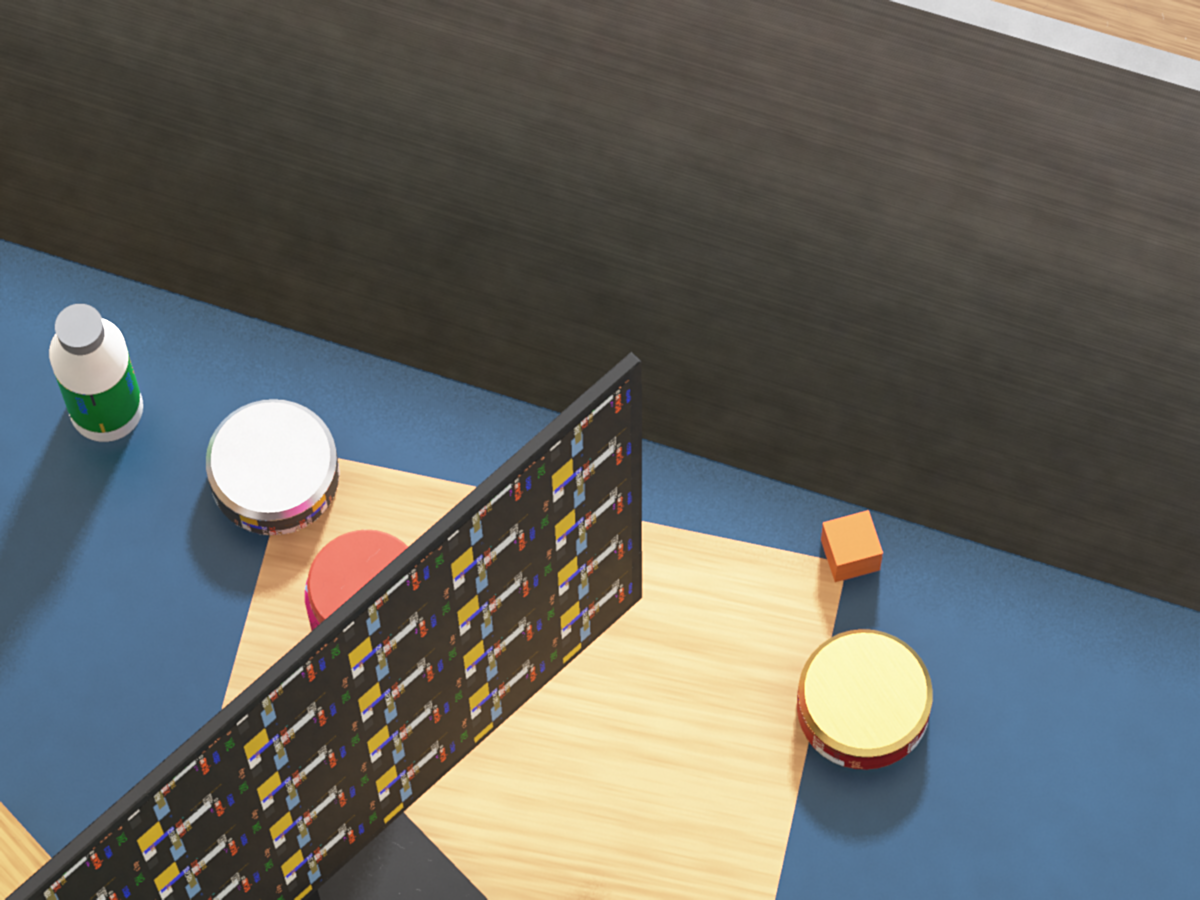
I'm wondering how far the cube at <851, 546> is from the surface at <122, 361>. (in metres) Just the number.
0.48

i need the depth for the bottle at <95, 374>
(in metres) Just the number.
2.43

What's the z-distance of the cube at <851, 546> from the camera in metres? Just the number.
2.45

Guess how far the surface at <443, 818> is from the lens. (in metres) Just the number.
2.41

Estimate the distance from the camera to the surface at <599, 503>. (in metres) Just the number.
2.14

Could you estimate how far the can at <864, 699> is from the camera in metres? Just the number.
2.40

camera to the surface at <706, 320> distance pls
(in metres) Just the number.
2.92

